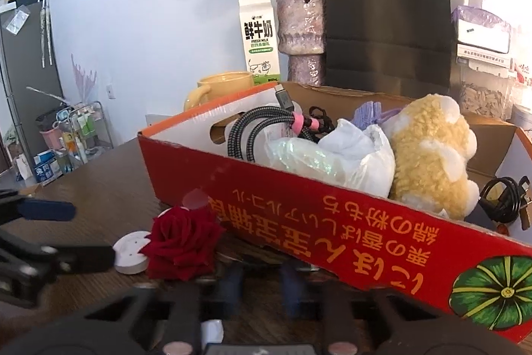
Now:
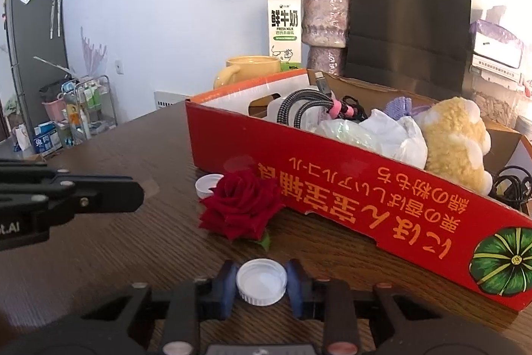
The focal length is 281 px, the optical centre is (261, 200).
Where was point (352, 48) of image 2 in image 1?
[331, 53]
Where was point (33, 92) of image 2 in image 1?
[30, 122]
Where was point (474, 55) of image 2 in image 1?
[459, 44]
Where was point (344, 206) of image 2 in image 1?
[296, 239]
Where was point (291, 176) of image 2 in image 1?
[238, 209]
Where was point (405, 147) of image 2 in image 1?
[367, 164]
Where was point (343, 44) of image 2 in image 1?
[321, 50]
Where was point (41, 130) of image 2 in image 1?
[40, 159]
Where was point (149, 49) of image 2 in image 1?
[137, 72]
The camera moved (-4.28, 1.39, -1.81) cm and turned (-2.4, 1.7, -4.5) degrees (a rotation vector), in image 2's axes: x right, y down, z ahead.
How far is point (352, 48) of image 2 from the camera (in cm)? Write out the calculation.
Match in image 1: (331, 53)
Lens distortion: too large to triangulate
Depth ~ 52.2 cm
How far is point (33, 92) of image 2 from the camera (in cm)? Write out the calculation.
Match in image 1: (30, 122)
Lens distortion: too large to triangulate
Depth ~ 171.5 cm
